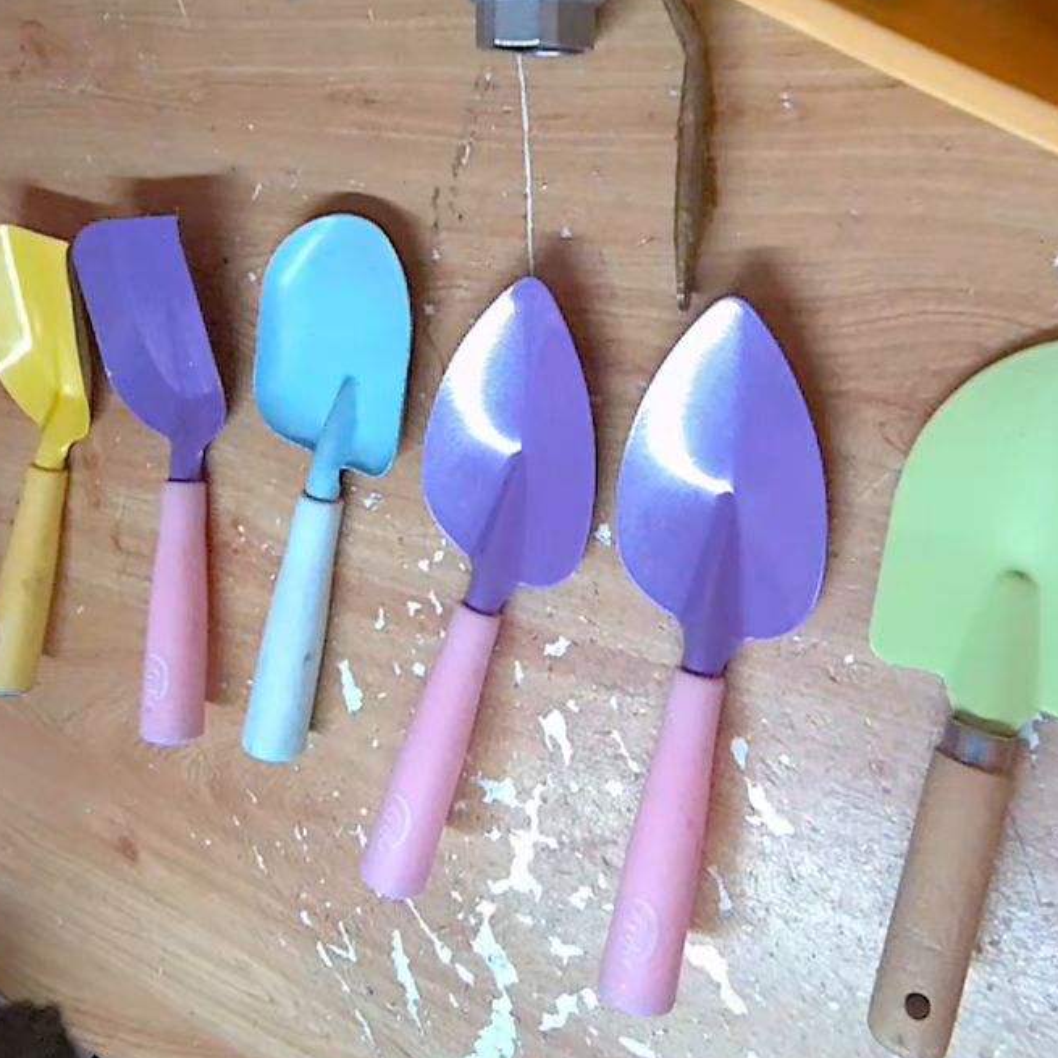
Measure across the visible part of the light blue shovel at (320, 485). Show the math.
True span ≈ 19.9 cm
Edges: (296, 758), (345, 215)
Span in the image = sqrt((345 - 296)^2 + (758 - 215)^2) = 545 px
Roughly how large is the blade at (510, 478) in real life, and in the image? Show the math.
True span ≈ 9.1 cm
Edges: (488, 309), (524, 585)
Span in the image = sqrt((524 - 488)^2 + (585 - 309)^2) = 278 px
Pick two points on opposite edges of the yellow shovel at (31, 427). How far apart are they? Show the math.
True span ≈ 19.1 cm
Edges: (28, 231), (36, 675)
Span in the image = sqrt((36 - 28)^2 + (675 - 231)^2) = 444 px
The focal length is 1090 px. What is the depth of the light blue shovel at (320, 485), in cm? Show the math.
Distance = focal length * true span / span in the image = 1090 * 19.9 / 545 = 39.8 cm
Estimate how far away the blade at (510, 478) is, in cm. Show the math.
Distance = focal length * true span / span in the image = 1090 * 9.1 / 278 = 35.7 cm
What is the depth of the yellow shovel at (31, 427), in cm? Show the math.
Distance = focal length * true span / span in the image = 1090 * 19.1 / 444 = 46.9 cm
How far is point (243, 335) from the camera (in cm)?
44.3
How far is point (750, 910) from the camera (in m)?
0.362
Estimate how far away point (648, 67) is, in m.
0.344
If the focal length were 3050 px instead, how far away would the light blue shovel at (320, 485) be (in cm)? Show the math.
Distance = focal length * true span / span in the image = 3050 * 19.9 / 545 = 111.4 cm
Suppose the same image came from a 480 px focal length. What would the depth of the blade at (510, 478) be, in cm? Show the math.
Distance = focal length * true span / span in the image = 480 * 9.1 / 278 = 15.7 cm
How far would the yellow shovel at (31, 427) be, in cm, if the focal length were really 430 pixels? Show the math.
Distance = focal length * true span / span in the image = 430 * 19.1 / 444 = 18.5 cm
